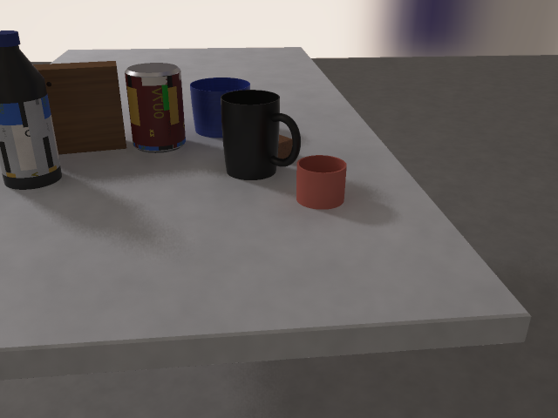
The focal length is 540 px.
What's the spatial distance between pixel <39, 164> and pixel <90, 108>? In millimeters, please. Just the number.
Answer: 129
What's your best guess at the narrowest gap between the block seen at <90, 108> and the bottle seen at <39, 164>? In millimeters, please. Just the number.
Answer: 47
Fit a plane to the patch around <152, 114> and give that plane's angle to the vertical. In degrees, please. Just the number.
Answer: 0
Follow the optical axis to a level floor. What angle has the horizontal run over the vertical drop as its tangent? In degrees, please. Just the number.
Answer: 64
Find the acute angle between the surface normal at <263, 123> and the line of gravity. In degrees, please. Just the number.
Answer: 89
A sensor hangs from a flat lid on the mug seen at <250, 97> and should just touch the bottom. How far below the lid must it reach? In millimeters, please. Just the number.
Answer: 94
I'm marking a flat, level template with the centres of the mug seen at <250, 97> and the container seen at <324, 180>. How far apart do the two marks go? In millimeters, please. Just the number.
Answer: 118
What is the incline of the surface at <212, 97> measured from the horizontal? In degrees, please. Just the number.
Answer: 89
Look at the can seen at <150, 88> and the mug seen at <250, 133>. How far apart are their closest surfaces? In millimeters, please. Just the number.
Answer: 93
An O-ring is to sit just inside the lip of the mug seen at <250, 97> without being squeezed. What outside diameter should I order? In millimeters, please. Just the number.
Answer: 69
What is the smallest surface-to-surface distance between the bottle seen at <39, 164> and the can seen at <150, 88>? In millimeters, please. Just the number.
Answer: 111
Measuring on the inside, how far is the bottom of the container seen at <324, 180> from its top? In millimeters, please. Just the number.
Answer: 41
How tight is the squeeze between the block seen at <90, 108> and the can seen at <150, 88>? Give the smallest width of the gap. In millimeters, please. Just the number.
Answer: 9
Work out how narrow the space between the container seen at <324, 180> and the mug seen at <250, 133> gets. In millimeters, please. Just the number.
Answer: 17
